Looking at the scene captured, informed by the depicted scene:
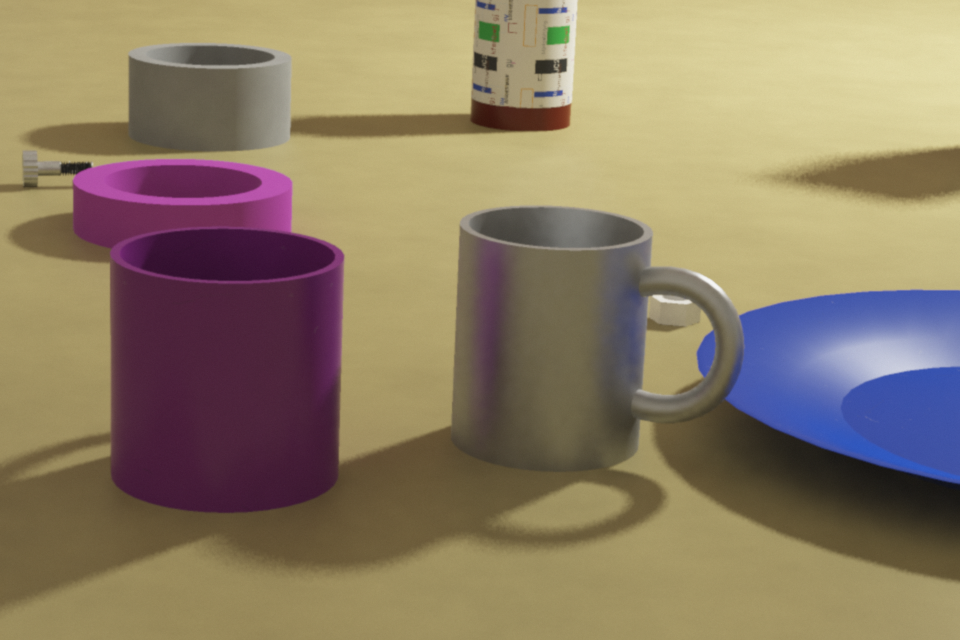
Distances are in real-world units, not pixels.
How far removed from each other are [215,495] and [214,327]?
0.055 m

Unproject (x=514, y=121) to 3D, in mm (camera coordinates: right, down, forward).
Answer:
(21, -123, 1337)

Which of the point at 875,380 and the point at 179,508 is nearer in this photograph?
the point at 179,508

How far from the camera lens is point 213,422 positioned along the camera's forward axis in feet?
2.223

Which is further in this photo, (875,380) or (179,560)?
(875,380)

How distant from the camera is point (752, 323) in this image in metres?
0.858

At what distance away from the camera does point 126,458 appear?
0.695 m

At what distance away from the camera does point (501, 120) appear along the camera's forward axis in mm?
1340

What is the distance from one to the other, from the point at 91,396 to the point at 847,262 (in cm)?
41.2

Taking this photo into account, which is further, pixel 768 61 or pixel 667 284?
pixel 768 61

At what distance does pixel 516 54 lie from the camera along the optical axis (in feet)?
4.351

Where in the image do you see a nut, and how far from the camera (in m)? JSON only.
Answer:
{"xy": [673, 311], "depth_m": 0.920}

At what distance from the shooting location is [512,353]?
2.390 feet

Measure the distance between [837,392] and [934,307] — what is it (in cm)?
10.2

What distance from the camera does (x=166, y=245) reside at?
0.727 m

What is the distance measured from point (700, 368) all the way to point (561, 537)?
0.440 feet

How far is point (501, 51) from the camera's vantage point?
1.329m

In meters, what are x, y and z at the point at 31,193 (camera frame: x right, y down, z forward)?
(-0.231, -0.065, 1.113)
